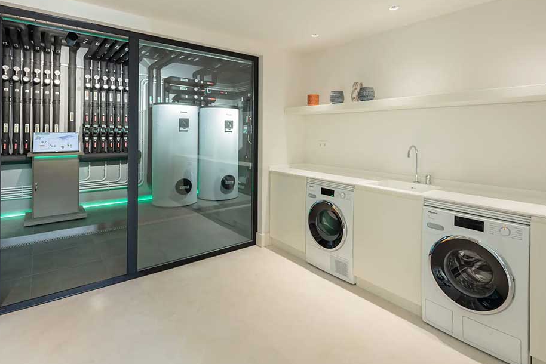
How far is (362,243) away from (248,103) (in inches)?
83.7

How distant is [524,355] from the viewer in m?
1.97

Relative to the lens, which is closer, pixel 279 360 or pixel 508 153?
pixel 279 360

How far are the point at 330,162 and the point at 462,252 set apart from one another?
2.07 metres

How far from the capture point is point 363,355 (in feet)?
6.89

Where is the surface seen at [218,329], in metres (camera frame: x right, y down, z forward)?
(-0.39, 1.06, 2.35)

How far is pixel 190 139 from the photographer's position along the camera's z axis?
3.46 meters

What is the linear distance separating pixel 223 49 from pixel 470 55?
239 cm

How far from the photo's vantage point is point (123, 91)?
5.83 meters

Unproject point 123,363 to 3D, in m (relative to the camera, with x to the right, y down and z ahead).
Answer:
(-0.91, 1.11, 1.98)

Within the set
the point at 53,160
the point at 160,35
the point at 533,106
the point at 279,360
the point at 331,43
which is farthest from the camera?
the point at 53,160

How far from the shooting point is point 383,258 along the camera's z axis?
278 cm

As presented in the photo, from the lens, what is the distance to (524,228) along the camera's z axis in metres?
1.95

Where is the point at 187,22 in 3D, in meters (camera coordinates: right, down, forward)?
(-0.83, -1.54, 3.17)

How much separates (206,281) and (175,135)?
4.89 feet

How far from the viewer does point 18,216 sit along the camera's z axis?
522 centimetres

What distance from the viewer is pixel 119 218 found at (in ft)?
17.4

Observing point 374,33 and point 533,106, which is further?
point 374,33

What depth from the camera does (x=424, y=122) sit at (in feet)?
10.2

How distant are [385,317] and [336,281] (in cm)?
70

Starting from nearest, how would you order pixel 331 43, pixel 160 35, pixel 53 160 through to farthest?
pixel 160 35, pixel 331 43, pixel 53 160

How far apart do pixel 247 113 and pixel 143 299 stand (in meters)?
2.34

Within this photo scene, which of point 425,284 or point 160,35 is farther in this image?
point 160,35
